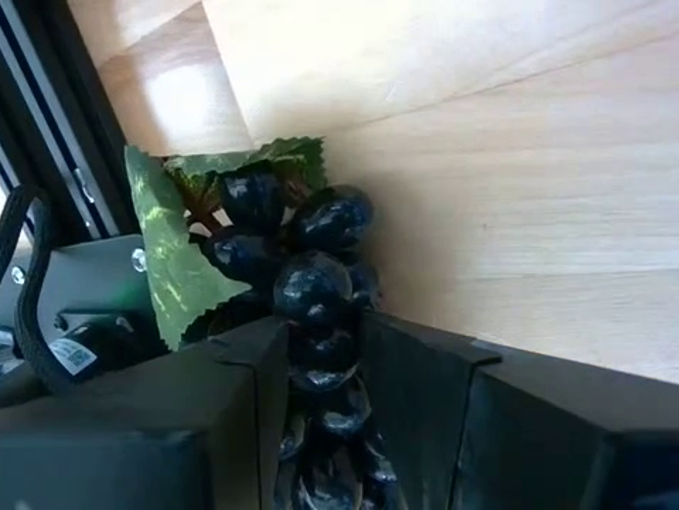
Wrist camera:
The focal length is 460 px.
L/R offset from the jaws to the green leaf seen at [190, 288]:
3.1 cm left
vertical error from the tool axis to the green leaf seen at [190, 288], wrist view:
1.2 cm up
